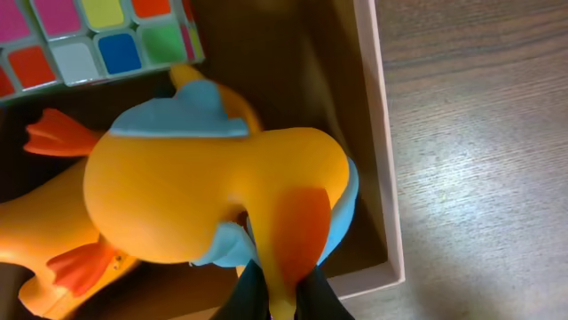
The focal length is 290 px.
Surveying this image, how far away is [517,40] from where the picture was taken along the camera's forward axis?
0.643ft

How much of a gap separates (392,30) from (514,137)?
0.423ft

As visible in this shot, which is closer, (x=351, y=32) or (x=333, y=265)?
(x=351, y=32)

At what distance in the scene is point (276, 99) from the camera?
0.635 ft

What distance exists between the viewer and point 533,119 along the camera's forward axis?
0.708ft

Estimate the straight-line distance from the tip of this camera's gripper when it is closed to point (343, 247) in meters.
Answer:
0.060

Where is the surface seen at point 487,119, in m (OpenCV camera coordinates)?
(0.151, -0.031, 0.212)

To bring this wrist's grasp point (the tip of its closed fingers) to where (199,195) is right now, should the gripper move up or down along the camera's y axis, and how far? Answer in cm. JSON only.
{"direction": "up", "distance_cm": 2.3}

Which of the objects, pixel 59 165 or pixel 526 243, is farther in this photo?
pixel 526 243

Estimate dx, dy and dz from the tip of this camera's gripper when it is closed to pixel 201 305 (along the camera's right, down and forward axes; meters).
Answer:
(-0.040, 0.037, 0.044)

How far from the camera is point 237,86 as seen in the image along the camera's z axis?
189 millimetres

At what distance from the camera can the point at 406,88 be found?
7.88 inches

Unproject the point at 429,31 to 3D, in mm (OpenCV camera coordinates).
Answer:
(96, -86, 190)

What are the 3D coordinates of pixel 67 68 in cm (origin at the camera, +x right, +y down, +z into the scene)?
(-9.6, -4.1, 12.5)

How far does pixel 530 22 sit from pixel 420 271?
0.206 m

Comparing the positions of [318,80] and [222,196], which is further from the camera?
[318,80]

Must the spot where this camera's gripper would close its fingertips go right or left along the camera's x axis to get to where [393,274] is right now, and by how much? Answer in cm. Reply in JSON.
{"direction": "right", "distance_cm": 4.8}

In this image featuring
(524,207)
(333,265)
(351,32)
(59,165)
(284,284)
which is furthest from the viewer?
(524,207)

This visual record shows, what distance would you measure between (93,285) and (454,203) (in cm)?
24.9

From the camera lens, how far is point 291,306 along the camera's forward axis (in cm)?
7.3

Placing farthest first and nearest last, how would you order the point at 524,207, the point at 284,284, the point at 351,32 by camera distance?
the point at 524,207, the point at 351,32, the point at 284,284

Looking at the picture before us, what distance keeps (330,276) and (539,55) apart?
21.4 cm

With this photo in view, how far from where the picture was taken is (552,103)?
213 millimetres

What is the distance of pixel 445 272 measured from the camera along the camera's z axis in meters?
0.256

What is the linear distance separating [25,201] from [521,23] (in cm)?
30.4

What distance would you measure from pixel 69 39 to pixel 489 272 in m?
0.346

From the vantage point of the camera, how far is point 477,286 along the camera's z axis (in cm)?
26.4
